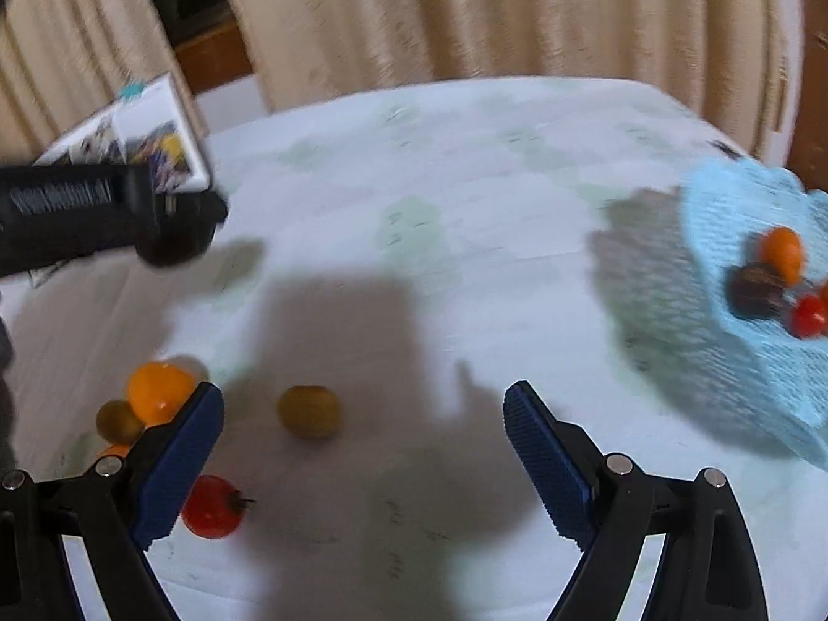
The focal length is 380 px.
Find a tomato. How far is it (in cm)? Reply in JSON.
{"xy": [212, 508], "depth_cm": 12.5}
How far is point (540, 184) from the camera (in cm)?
25.7
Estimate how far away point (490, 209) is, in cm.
24.9
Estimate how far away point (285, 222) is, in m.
0.298
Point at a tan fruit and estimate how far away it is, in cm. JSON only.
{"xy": [308, 411], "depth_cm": 15.4}
